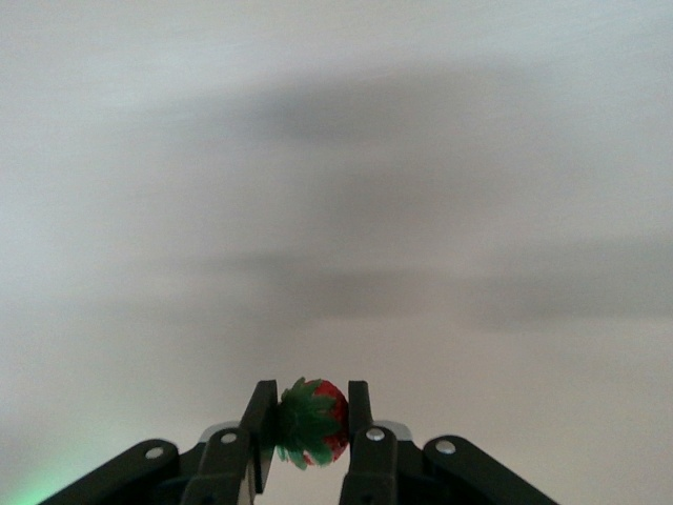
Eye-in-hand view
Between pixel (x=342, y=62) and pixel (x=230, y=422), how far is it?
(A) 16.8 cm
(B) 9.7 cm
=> (A) 16.8 cm
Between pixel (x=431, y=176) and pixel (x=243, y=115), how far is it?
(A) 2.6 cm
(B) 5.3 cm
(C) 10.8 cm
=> (C) 10.8 cm
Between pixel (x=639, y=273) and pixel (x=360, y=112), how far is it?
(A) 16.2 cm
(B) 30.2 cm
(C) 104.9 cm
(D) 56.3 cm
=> (A) 16.2 cm
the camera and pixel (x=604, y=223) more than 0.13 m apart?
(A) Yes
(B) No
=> (A) Yes
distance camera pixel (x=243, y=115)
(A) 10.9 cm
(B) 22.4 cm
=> (B) 22.4 cm
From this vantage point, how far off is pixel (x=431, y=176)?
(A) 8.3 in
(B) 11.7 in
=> (A) 8.3 in
